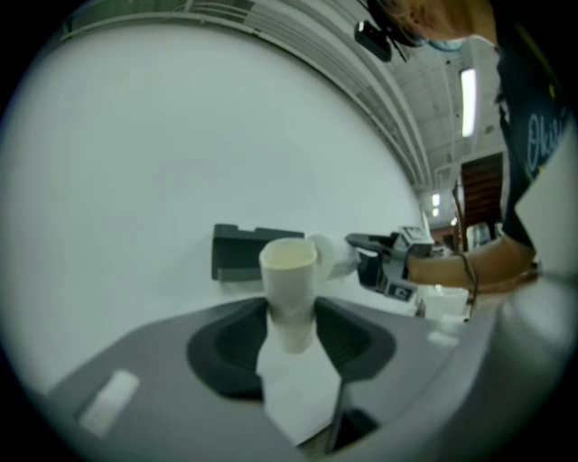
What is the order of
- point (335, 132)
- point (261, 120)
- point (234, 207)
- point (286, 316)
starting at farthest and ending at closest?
point (335, 132)
point (261, 120)
point (234, 207)
point (286, 316)

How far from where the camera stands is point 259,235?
21.4 cm

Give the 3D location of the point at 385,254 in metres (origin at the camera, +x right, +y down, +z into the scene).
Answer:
(0.191, 0.048, 0.242)

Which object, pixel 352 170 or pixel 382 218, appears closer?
pixel 352 170

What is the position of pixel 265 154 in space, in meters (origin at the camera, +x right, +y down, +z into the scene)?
(-0.073, -0.216, 0.355)

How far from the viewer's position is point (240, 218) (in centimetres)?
29.5

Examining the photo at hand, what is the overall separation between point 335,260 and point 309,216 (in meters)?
0.190

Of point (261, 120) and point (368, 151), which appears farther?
point (368, 151)

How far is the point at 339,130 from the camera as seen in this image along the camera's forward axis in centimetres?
66.2

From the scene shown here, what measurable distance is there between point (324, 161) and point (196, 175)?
1.501 feet

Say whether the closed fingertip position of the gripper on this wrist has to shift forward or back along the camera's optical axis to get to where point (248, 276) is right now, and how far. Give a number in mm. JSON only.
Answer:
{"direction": "forward", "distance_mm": 97}

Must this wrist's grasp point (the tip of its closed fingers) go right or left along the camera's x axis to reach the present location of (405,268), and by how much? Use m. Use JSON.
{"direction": "right", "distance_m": 0.207}

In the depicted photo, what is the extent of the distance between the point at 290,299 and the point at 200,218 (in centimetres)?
25.4

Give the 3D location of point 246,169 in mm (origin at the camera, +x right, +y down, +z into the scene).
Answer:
(-112, -155, 317)

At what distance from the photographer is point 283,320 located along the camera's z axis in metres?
0.092

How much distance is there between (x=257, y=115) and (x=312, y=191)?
0.317 m

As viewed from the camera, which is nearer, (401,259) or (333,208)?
(401,259)

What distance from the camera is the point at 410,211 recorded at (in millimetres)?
1601

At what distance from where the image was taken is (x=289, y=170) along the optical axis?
39.6cm

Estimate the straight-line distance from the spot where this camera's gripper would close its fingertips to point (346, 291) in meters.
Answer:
0.442

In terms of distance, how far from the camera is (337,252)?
0.852ft

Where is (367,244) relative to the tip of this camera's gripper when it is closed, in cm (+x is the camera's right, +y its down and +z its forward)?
(15.1, -2.3, 15.2)

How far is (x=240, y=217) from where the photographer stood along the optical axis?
0.295 metres

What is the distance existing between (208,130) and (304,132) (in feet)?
1.199

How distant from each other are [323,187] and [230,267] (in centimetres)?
40.0

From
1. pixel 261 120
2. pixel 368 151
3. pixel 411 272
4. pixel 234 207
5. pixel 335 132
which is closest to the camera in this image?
pixel 411 272

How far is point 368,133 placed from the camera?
3.402ft
